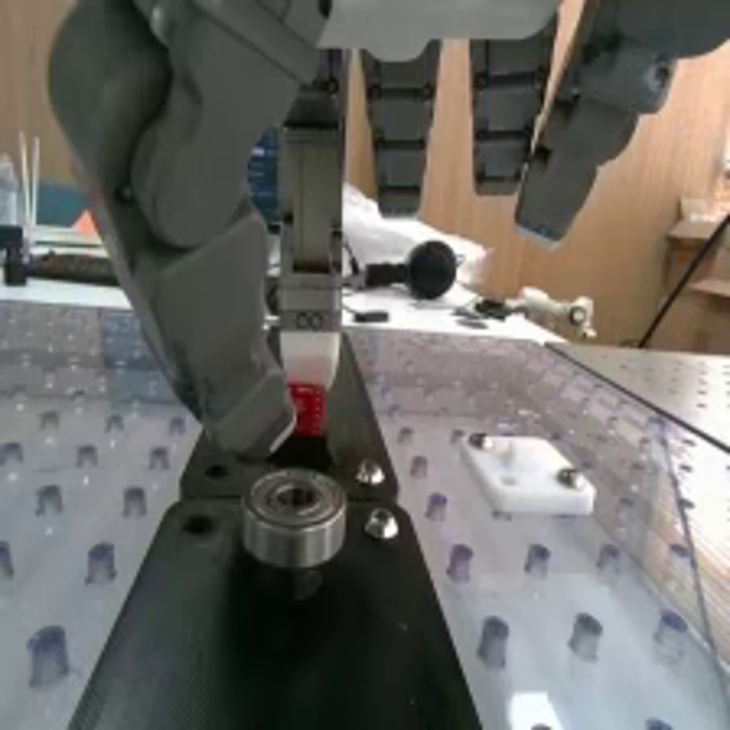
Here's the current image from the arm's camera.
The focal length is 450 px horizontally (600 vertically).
Is the metal bearing less broad than 1.6 inches? yes
Which way along the image's horizontal axis does the white block seen at column 532, row 477 need to go to meet the metal bearing? Reply with left or right. left
In the image, is the black strip down or up with respect to the white block seen at column 532, row 477? down
Relative to the black strip, is the white block seen at column 532, row 477 on the left or the right in the image? right
With the camera as the reference point, is the white block seen at column 532, row 477 closer or farther than the metal bearing? farther
